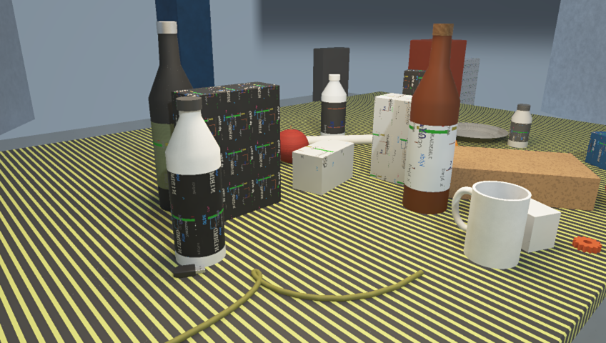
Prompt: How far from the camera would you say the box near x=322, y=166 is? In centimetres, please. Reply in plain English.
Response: About 79.0 centimetres from the camera.

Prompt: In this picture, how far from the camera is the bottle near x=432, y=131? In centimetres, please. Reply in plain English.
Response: The depth is 68.8 centimetres.

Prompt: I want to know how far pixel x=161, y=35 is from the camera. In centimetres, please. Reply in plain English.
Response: Roughly 66.6 centimetres from the viewpoint.

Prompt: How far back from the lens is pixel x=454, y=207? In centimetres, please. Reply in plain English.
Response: I'd say 63.9 centimetres.

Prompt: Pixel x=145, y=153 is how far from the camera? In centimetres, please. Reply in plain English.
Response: I'd say 104.8 centimetres.

